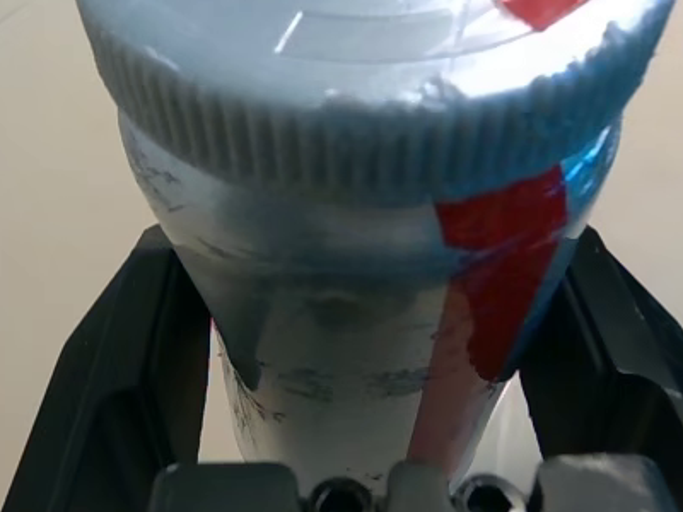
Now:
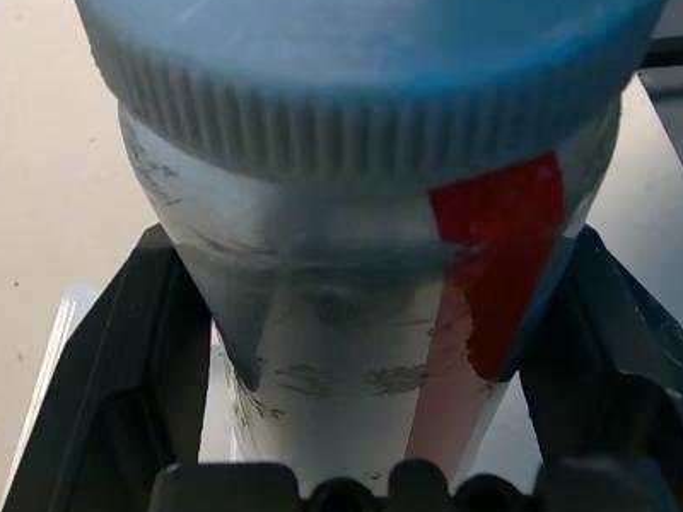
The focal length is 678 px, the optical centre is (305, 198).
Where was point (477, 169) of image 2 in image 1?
on the gripper
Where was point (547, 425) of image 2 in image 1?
on the gripper
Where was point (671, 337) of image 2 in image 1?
on the gripper
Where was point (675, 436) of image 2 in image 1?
on the gripper
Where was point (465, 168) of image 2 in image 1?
on the gripper
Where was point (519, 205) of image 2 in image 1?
on the gripper
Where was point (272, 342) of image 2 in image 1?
on the gripper
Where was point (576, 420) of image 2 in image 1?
on the gripper
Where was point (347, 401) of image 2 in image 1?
on the gripper
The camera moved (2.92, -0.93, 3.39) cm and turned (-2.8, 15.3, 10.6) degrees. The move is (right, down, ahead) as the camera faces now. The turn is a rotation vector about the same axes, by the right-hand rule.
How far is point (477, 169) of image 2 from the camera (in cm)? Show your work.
Same point in image 1: it moves with the camera, so can't triangulate
Depth ~ 5.8 cm
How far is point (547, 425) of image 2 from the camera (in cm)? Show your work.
Same point in image 1: it moves with the camera, so can't triangulate
Depth ~ 9.3 cm
